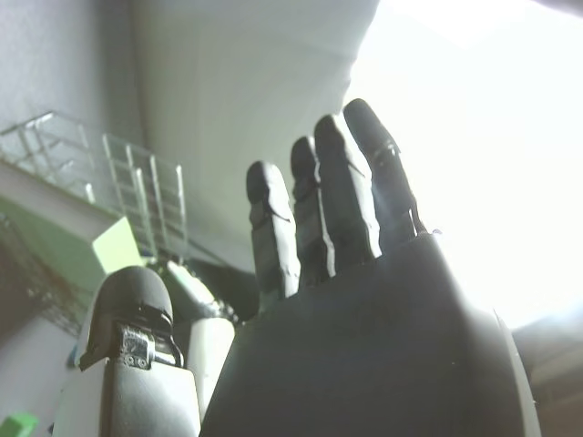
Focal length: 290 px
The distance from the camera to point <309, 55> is 32.2 centimeters.
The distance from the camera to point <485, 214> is 40.6 centimeters.
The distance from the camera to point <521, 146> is 33.7 centimeters.
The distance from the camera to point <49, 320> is 36.3 centimeters.
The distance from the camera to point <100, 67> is 30.3 centimeters.
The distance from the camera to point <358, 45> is 30.9 centimeters.
